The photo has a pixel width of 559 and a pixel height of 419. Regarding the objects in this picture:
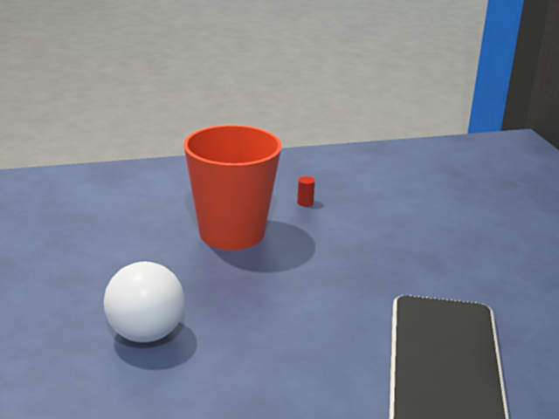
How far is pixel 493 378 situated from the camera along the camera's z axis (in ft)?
1.860

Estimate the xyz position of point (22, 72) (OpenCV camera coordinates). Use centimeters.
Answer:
(-105.6, -56.5, 342.8)

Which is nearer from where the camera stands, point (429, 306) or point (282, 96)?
point (429, 306)

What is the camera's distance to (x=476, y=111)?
2339 millimetres

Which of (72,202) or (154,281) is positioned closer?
(154,281)

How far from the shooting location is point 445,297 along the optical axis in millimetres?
666

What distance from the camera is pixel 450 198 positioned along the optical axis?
2.679 feet

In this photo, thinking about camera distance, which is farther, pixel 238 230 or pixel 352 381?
pixel 238 230

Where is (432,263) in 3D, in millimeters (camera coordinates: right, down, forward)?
(130, 46, 710)

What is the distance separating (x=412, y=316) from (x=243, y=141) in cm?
22.3

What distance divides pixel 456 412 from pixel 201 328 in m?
0.195

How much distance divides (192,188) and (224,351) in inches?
6.50

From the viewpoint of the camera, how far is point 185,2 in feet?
14.682

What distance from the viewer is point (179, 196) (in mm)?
799

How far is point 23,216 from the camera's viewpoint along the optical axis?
0.755 metres

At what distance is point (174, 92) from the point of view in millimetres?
3280

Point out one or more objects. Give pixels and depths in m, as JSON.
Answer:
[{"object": "ball", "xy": [144, 302], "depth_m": 0.568}]

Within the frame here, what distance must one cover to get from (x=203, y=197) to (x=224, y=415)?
0.700ft
